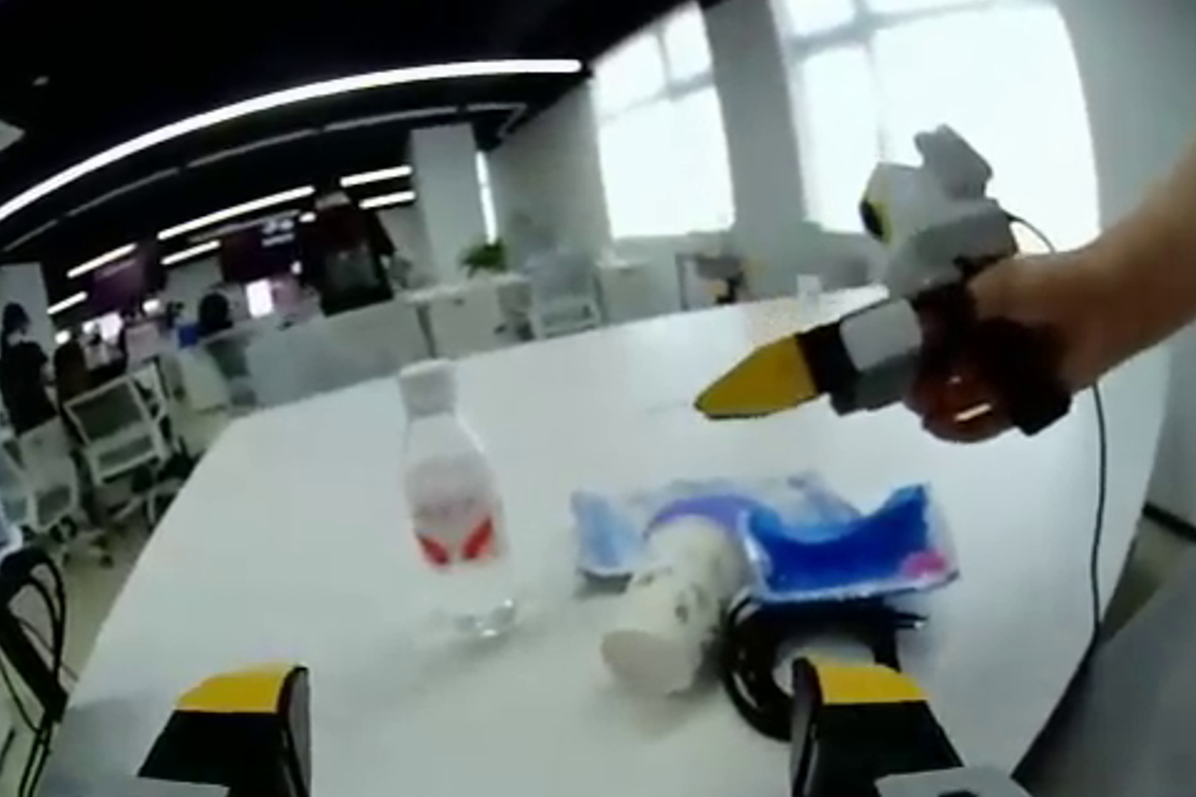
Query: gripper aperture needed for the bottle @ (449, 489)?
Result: Width-wise, the bottle @ (449, 489) comes in at 5.1cm.
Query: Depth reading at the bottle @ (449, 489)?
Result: Judging by eye, the bottle @ (449, 489) is 28.9cm from the camera.
